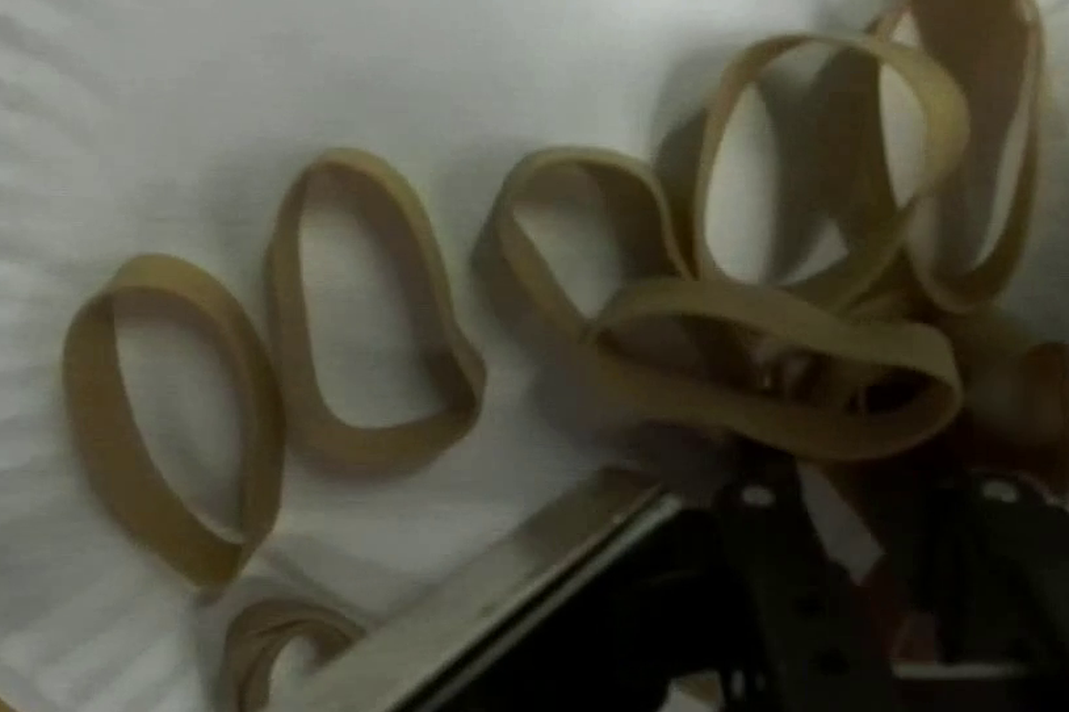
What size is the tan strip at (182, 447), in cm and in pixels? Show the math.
True size ≈ 5.6 cm
Endpoints: (135, 257), (217, 583)
Size in the image = √((217 − 135)² + (583 − 257)²) = 336 px
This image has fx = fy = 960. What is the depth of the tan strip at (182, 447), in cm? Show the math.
Distance from the camera = focal length × true size / size in the image = 960 × 5.6 / 336 = 16.0 cm
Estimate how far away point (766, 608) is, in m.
0.097
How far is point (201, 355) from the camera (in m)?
0.157
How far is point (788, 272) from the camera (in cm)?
15.7
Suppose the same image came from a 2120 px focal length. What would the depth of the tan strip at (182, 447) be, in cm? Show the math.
Distance from the camera = focal length × true size / size in the image = 2120 × 5.6 / 336 = 35.3 cm
